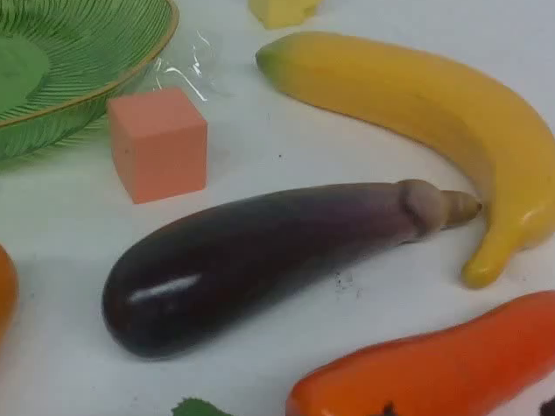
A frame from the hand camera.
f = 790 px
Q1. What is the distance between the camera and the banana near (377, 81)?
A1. 37.4 centimetres

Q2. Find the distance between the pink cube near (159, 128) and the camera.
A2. 33.4 centimetres

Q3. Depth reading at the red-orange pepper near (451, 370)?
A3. 23.9 centimetres

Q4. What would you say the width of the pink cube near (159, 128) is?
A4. 4.4 centimetres

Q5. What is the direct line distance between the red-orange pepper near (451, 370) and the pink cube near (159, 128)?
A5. 15.8 centimetres

